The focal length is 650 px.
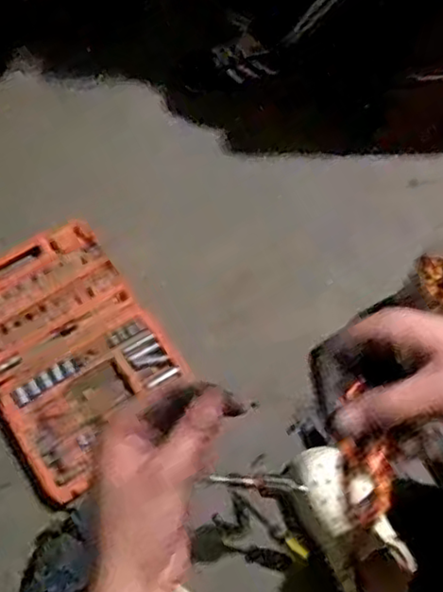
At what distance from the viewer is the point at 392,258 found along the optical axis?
3.775ft

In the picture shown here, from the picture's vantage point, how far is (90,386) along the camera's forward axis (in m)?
0.979

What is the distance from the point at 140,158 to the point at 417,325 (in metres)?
0.931

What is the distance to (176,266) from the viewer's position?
3.917ft

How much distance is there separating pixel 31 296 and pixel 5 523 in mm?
334

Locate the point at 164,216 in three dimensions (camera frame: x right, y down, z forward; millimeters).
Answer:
(-106, -150, 1203)

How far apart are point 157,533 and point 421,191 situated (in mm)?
991

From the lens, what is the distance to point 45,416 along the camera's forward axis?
3.144ft

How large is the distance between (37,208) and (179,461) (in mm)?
924

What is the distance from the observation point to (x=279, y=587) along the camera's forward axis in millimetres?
883

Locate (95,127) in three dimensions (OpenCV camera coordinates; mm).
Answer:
(-239, -321, 1210)

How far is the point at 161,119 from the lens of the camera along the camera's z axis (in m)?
1.195

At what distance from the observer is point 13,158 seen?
3.931 ft

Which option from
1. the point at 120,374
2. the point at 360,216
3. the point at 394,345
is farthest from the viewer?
the point at 360,216

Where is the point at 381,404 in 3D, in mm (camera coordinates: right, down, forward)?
(84, 56, 350)

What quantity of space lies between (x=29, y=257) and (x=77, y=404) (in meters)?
0.261

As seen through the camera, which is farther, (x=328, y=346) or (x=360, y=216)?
(x=360, y=216)

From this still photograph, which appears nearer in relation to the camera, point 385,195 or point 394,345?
point 394,345

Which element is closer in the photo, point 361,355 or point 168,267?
point 361,355

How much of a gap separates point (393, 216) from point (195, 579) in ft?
2.260

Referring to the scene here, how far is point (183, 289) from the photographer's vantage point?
118.4 cm

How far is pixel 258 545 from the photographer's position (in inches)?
35.00

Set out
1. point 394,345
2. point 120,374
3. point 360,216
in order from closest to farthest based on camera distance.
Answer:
point 394,345 < point 120,374 < point 360,216
